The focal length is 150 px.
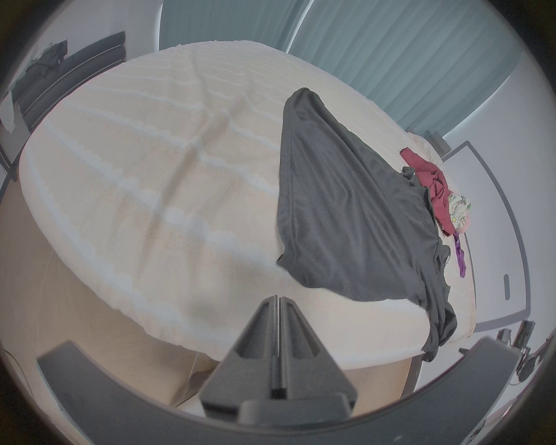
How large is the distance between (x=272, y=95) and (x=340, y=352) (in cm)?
45.3

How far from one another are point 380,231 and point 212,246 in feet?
0.738

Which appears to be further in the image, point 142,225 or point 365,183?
point 365,183

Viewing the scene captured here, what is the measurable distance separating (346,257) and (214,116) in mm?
256

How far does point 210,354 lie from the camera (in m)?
0.089

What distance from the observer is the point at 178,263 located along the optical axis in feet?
0.347

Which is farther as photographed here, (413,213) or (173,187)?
(413,213)

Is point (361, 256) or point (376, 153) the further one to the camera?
point (376, 153)

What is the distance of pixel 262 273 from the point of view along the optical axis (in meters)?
0.127

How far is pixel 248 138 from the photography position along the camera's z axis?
0.186m

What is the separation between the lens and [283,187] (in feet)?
0.554

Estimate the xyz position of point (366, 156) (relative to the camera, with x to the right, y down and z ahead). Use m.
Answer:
(0.195, -0.145, 0.283)

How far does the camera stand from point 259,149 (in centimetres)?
18.4

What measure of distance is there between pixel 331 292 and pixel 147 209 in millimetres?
194

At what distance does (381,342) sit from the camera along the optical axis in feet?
0.459

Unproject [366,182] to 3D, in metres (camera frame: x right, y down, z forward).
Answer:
(0.157, -0.070, 0.237)

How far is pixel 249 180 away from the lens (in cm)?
16.0

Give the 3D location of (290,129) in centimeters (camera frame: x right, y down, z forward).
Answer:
(2.1, -15.4, 22.3)

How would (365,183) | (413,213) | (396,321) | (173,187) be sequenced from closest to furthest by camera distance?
(173,187) < (396,321) < (365,183) < (413,213)

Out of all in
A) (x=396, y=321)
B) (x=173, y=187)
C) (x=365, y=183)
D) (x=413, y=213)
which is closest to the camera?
(x=173, y=187)

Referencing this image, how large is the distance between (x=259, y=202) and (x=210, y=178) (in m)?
0.057

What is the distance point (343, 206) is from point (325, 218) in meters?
0.039

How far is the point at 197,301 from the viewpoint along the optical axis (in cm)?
10.1
